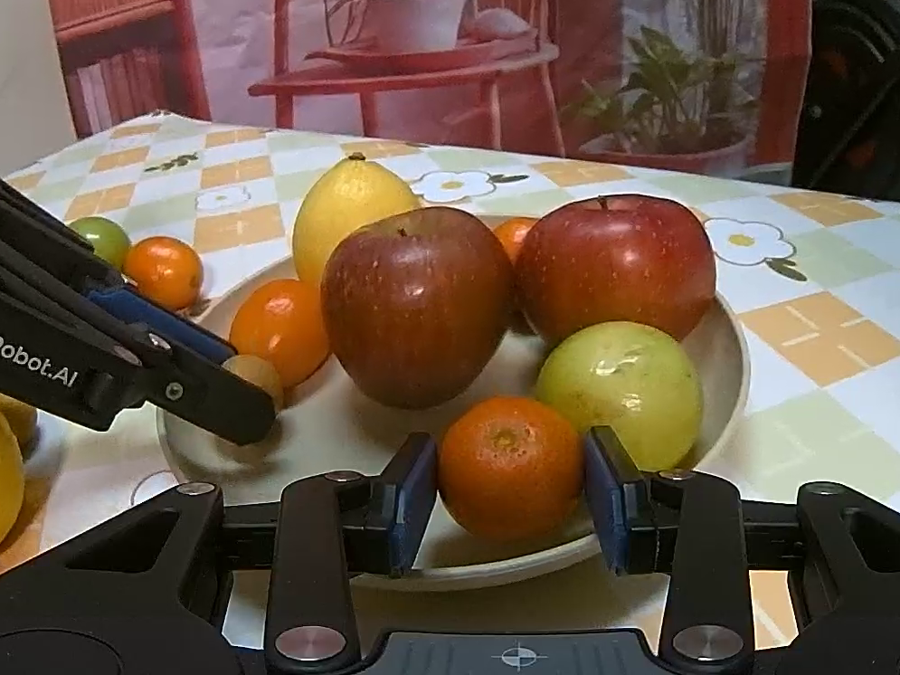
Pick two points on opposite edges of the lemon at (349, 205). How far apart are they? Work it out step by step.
Real size ~ 4.9 cm
Edges: (292, 252), (391, 173)
Size in the image = sqrt((391 - 292)**2 + (252 - 173)**2) = 127 px
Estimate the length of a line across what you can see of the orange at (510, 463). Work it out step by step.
Real size ~ 3.1 cm
Edges: (510, 397), (510, 539)
Size in the image = 539 - 397 = 142 px
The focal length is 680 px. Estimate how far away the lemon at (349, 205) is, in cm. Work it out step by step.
Depth = focal length * real size / size in the image = 680 * 4.9 / 127 = 26.2 cm
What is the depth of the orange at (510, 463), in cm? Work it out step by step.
Depth = focal length * real size / size in the image = 680 * 3.1 / 142 = 14.8 cm
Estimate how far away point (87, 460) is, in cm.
20.5
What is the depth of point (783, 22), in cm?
106.6
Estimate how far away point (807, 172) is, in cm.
127.3
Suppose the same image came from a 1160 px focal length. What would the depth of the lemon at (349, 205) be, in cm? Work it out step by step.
Depth = focal length * real size / size in the image = 1160 * 4.9 / 127 = 44.8 cm
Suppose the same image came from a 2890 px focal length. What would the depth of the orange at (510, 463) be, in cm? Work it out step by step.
Depth = focal length * real size / size in the image = 2890 * 3.1 / 142 = 63.1 cm
